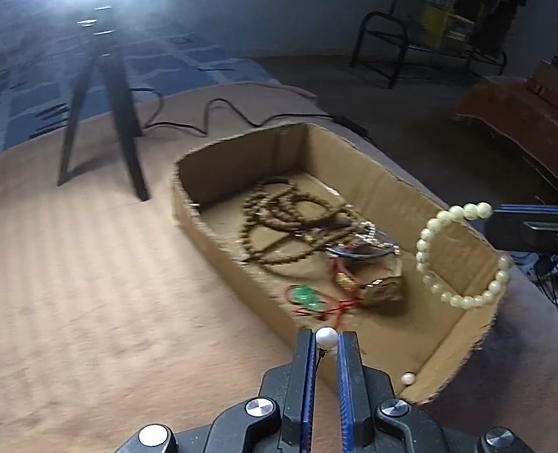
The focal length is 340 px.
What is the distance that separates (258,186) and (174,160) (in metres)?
0.12

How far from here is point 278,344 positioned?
238 mm

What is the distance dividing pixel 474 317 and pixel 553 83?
1755 millimetres

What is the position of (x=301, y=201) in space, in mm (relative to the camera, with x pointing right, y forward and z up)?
(22, 345, 26)

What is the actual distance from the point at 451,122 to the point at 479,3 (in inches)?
41.18

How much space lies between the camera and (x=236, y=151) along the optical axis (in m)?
0.32

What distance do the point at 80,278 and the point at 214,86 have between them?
41.9 centimetres

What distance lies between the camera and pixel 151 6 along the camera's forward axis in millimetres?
1228

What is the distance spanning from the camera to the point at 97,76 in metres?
0.61

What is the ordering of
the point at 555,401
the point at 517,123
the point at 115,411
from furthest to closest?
the point at 517,123
the point at 555,401
the point at 115,411

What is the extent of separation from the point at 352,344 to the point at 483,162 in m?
1.45

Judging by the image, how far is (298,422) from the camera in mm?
71

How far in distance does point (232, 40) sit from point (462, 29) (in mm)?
1431

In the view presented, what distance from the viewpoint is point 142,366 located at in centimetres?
21.2

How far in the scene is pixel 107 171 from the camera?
1.198ft

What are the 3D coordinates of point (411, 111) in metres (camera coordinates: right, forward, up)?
(0.618, 1.488, 0.565)

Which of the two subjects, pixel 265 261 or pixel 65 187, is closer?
pixel 265 261

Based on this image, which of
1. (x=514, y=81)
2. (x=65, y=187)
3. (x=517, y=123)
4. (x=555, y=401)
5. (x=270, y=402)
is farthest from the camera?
(x=514, y=81)

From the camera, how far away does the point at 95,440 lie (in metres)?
0.17

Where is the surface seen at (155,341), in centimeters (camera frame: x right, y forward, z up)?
(-9.2, 22.8, -8.1)

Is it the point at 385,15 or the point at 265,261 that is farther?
the point at 385,15

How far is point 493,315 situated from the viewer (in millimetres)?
198

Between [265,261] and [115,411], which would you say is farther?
[265,261]
